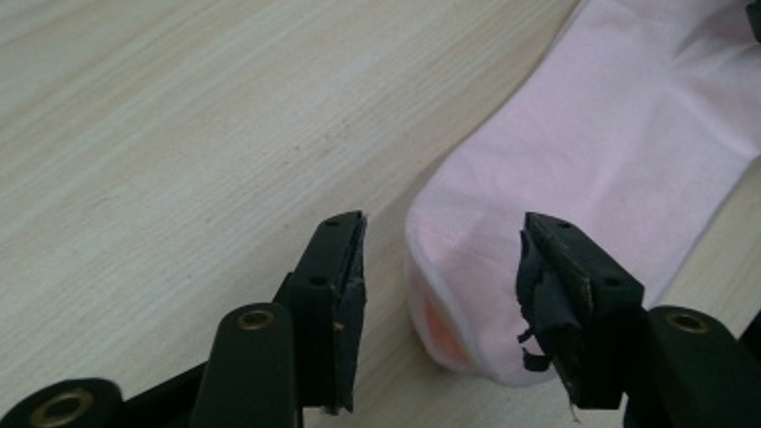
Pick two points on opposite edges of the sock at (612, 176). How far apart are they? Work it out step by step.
Physical size: about 8.5 cm
Edges: (519, 92), (689, 247)
Size in the image = sqrt((689 - 519)^2 + (247 - 92)^2) = 230 px
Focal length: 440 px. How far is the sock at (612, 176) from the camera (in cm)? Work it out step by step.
Depth = focal length * physical size / size in the image = 440 * 8.5 / 230 = 16.3 cm
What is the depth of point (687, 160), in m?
0.167
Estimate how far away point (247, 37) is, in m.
0.168
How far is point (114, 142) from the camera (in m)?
0.150
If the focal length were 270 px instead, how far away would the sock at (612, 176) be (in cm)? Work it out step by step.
Depth = focal length * physical size / size in the image = 270 * 8.5 / 230 = 10.0 cm
